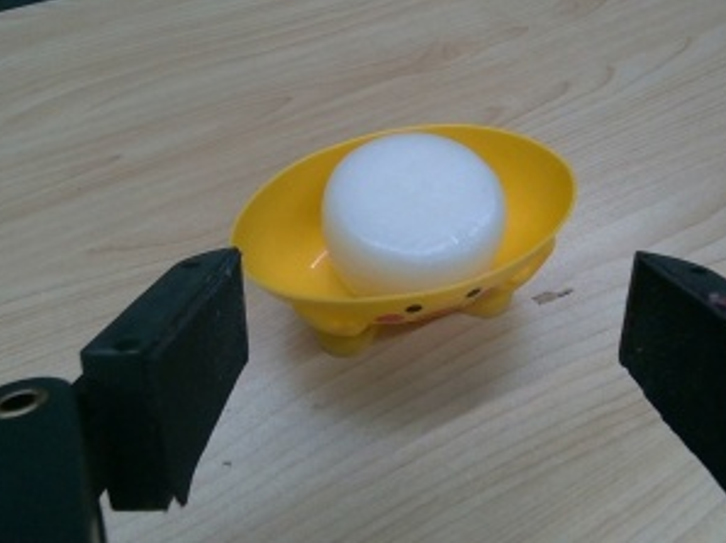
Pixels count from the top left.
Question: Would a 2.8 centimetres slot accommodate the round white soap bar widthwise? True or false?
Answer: False

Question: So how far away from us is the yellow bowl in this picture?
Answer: About 20.1 centimetres

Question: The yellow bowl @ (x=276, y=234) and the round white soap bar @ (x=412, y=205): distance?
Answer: About 5.7 centimetres

